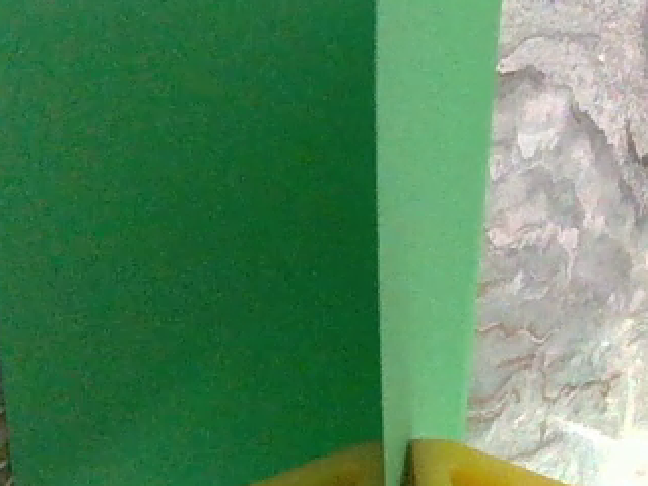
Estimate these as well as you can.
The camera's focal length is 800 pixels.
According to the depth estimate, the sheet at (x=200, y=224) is 3 inches from the camera.
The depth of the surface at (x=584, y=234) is 8 inches.
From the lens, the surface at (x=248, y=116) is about 3 inches away.
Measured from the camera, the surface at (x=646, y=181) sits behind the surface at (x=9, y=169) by 6 inches.
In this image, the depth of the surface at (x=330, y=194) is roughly 3 inches.
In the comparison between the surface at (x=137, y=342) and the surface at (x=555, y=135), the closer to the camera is the surface at (x=137, y=342).
